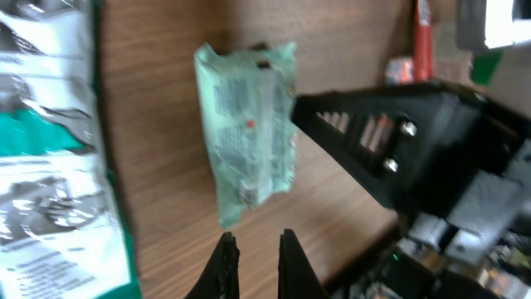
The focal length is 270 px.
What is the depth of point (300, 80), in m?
0.226
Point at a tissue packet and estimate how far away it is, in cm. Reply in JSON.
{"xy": [246, 79], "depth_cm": 16.4}
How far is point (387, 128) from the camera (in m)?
0.140
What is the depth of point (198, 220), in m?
0.216
